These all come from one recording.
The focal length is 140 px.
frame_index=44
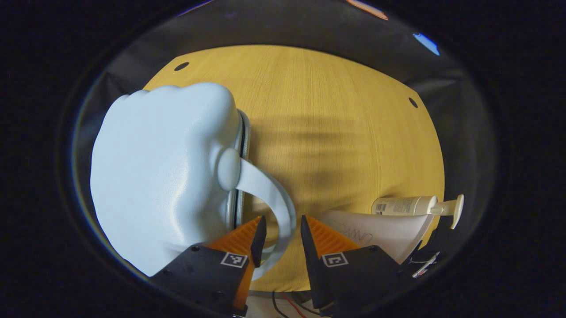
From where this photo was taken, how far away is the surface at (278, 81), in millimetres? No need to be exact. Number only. 273
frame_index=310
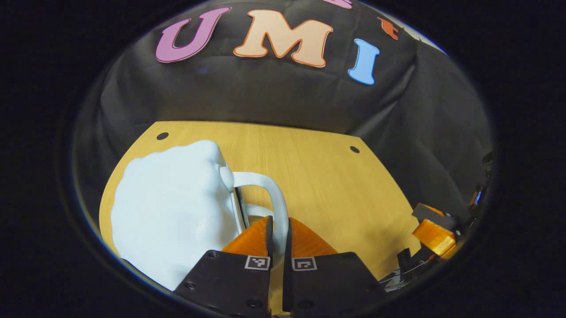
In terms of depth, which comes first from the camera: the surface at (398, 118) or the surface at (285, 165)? surface at (285, 165)
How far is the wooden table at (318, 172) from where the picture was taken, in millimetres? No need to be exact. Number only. 437
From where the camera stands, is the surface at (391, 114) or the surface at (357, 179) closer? surface at (357, 179)
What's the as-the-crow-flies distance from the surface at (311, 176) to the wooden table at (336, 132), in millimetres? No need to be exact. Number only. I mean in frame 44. 113
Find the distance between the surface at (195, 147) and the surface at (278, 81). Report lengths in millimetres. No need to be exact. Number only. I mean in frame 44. 277
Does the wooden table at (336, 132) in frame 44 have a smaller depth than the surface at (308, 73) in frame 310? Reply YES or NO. YES
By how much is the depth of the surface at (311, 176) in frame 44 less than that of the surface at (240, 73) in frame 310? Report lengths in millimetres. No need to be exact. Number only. 148
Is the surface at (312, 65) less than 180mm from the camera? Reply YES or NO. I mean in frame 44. NO
